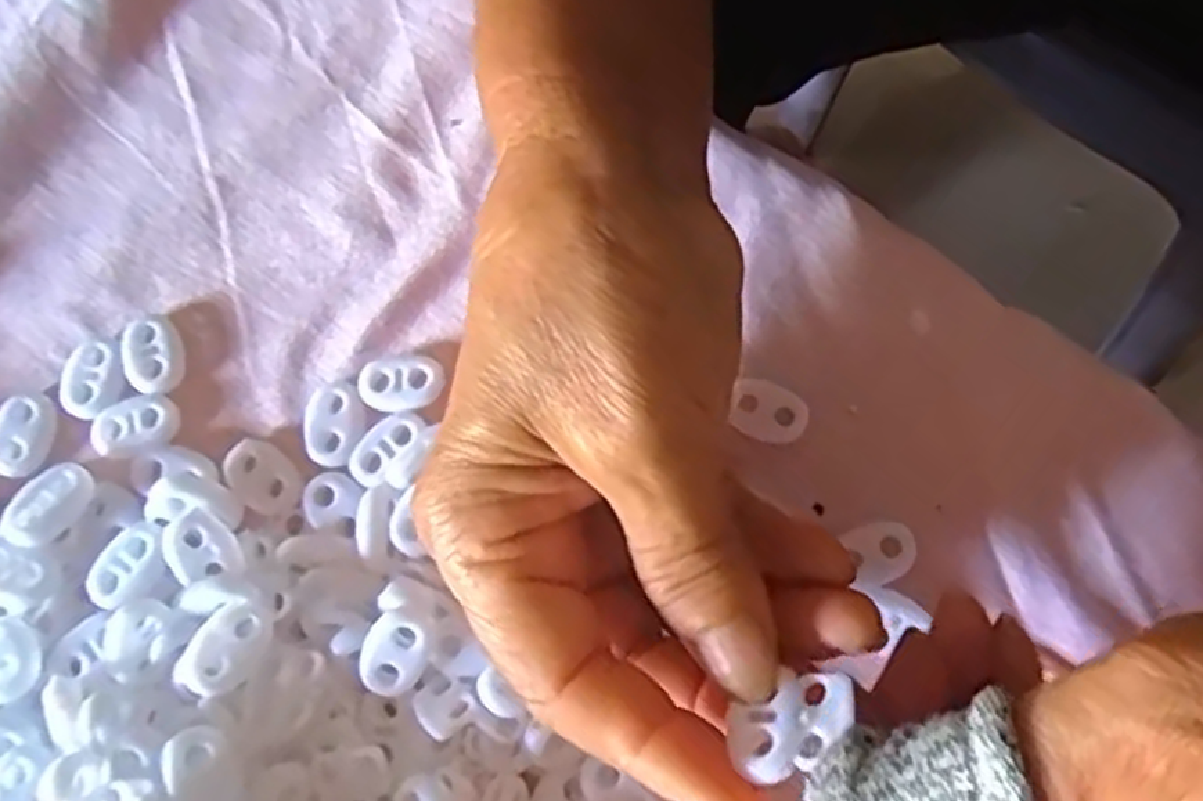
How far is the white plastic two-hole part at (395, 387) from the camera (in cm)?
27.4
